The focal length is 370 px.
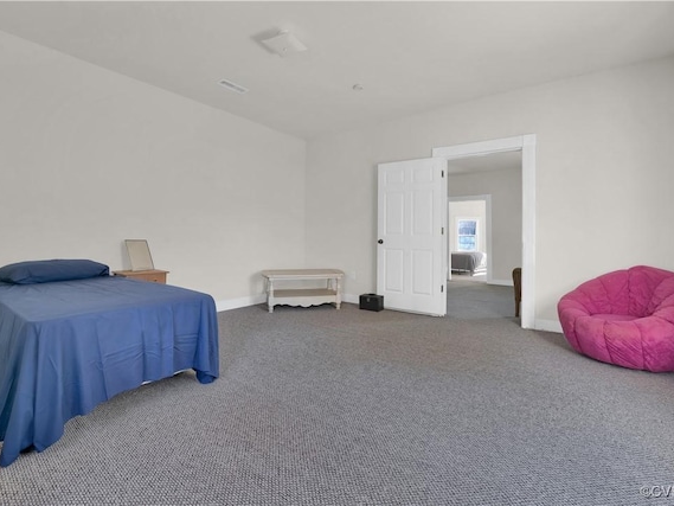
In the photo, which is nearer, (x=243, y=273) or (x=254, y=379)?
(x=254, y=379)

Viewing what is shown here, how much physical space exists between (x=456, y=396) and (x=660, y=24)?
126 inches

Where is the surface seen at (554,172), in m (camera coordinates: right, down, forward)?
(2.27, -0.84, 3.81)

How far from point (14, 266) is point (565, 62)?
4.98 meters

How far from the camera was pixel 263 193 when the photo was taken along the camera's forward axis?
5362 mm

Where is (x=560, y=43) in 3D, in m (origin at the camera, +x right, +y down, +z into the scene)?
(1.89, -1.77, 3.10)

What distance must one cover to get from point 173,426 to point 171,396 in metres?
0.39

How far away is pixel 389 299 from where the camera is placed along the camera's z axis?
4.99m

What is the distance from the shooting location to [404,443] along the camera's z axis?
1.72 m

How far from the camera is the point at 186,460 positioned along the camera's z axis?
1576mm

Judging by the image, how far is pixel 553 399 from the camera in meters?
2.20

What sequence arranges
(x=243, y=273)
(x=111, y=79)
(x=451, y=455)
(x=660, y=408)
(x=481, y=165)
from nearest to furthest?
(x=451, y=455)
(x=660, y=408)
(x=111, y=79)
(x=243, y=273)
(x=481, y=165)

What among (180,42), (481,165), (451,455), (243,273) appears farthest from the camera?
(481,165)

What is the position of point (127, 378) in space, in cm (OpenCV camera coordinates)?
(-114, 68, 198)

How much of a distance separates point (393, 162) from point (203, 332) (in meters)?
3.51

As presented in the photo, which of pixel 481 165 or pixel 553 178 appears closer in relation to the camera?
pixel 553 178

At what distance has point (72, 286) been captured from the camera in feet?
8.78

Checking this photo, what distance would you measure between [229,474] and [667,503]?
1.65m

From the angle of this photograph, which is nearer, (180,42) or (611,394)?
(611,394)

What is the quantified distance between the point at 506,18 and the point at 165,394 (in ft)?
11.7

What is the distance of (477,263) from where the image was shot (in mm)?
10278

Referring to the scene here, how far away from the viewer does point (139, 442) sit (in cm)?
171

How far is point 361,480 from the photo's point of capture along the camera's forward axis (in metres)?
1.45
